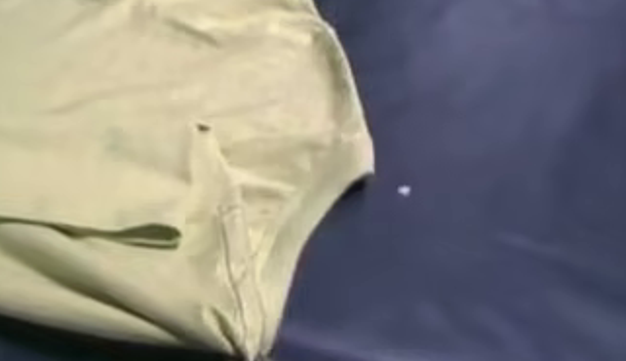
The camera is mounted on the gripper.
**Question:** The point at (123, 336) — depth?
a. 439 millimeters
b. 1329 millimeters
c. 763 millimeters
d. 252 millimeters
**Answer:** d. 252 millimeters

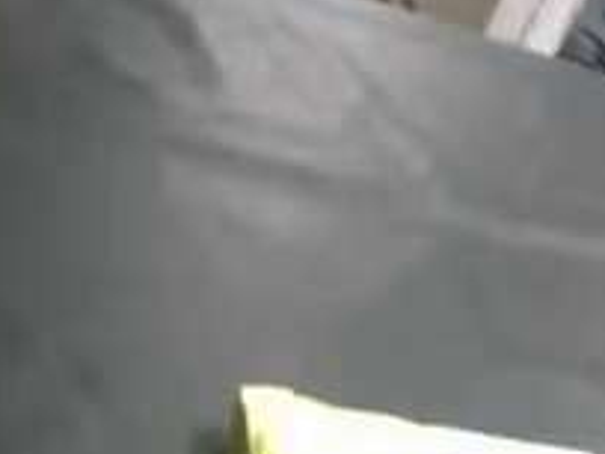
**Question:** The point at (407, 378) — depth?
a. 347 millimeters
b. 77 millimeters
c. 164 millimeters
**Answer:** a. 347 millimeters

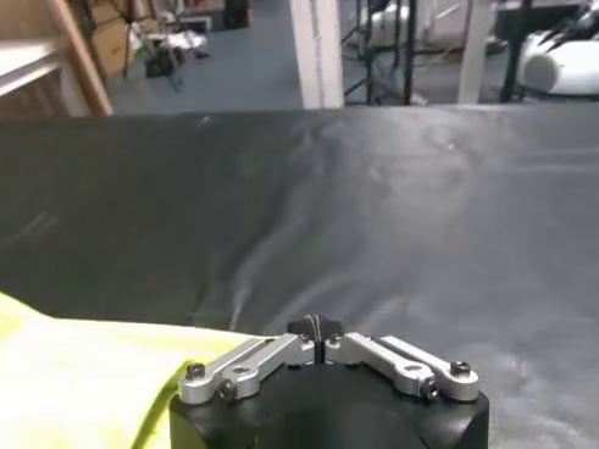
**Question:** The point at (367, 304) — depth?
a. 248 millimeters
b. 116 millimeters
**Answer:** a. 248 millimeters

